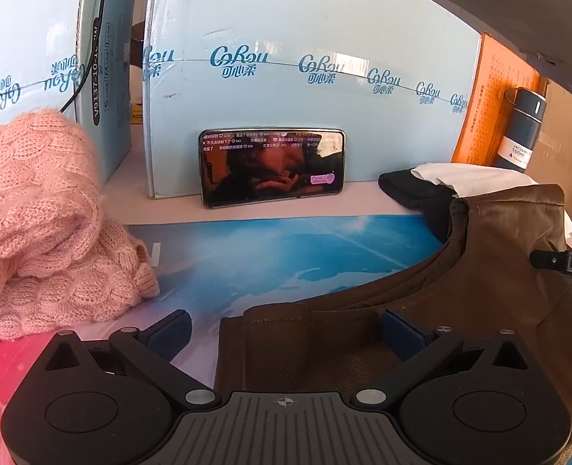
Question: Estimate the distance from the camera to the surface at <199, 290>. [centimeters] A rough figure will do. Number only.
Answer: 19

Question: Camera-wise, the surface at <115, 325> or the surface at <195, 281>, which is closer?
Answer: surface at <115, 325>

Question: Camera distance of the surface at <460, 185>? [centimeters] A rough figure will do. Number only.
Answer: 30

